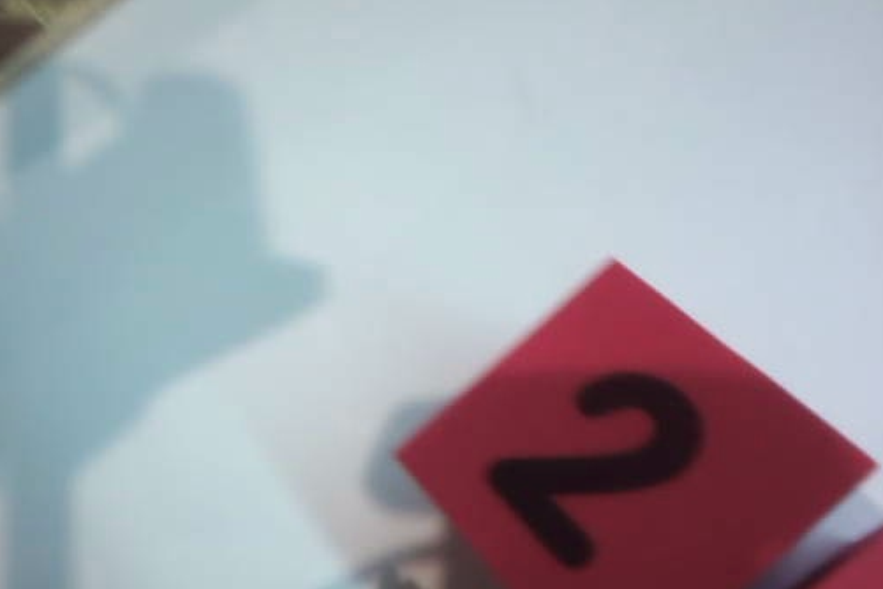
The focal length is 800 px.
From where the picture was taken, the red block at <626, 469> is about 4.7 in away.
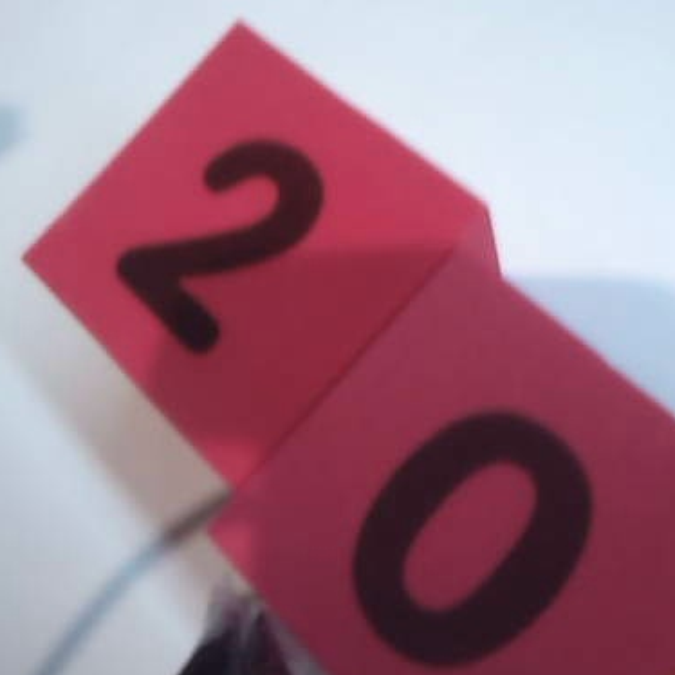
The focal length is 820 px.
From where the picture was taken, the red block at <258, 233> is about 4.5 in away.
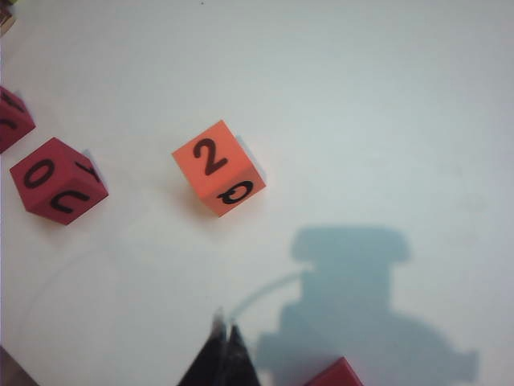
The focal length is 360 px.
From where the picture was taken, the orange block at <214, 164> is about 11.3 in away.
